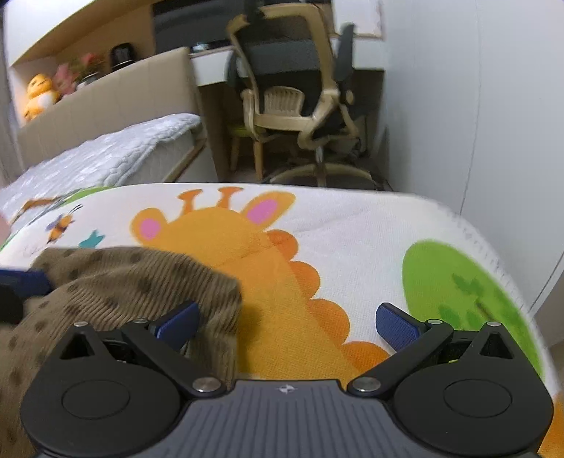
> From where this photo was taken, how far away is the spot at pixel [86, 345] in centimeters? Return JSON.
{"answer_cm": 6.9}
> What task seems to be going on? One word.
Folding
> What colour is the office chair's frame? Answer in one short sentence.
The chair's frame is beige.
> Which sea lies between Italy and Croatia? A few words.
The Adriatic Sea
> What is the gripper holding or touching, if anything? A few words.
A brown spotted cloth
> Distance of the spot at pixel [170, 360] relative to the spot at pixel [328, 250] in centimeters? Return JSON.
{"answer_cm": 15.7}
